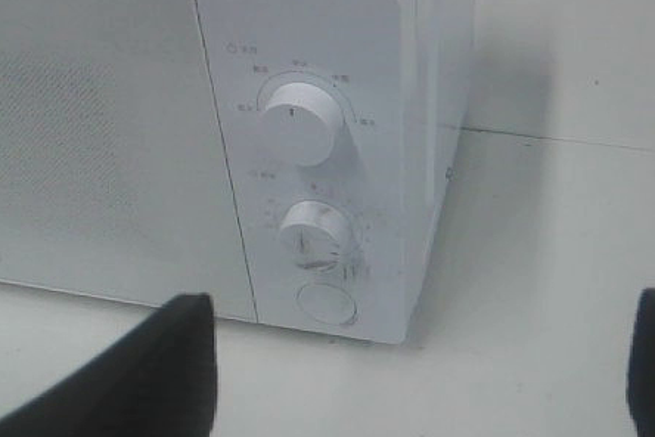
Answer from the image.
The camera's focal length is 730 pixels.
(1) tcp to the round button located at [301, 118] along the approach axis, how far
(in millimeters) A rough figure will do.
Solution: about 211 millimetres
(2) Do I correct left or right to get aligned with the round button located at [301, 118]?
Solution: left
